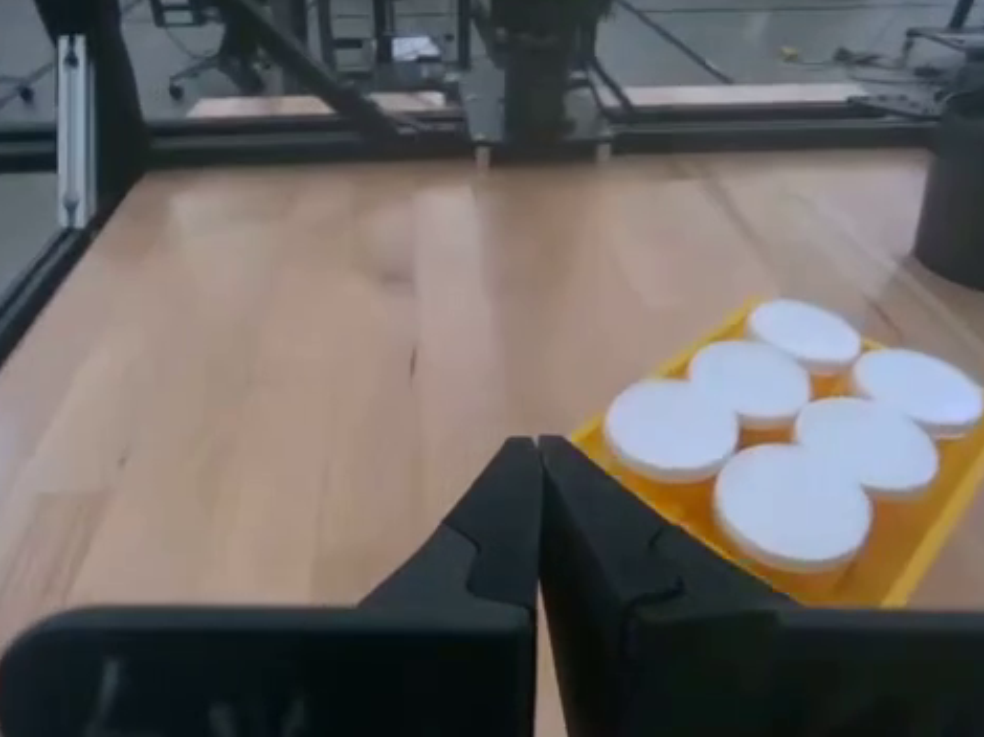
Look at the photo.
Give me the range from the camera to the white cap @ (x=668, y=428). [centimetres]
24.4
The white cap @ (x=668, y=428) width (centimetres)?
4.4
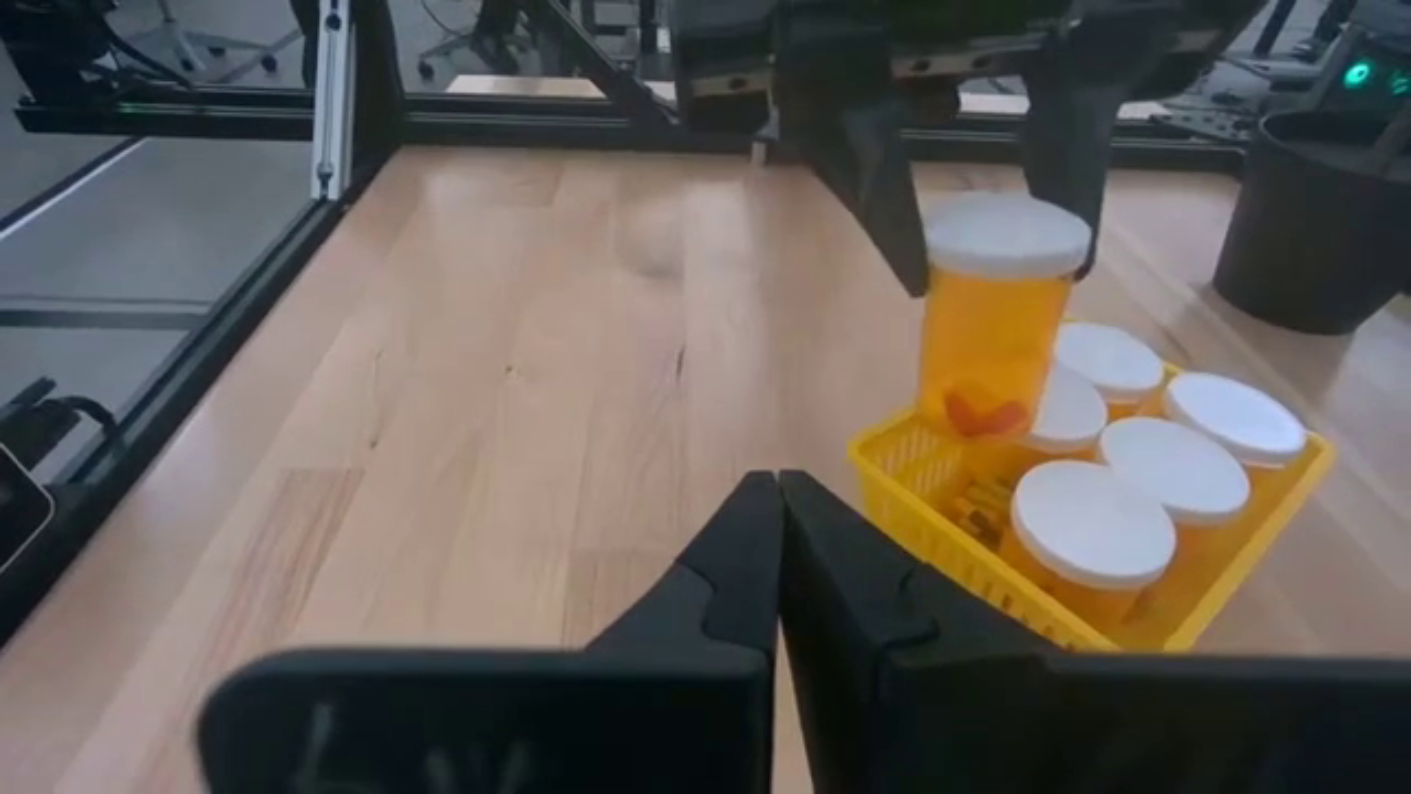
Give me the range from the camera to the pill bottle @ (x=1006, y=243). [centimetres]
20.6
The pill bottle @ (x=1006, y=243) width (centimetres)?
3.9
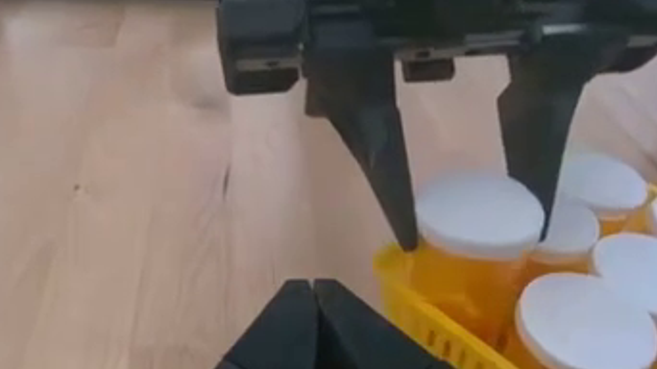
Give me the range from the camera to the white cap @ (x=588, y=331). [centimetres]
21.6
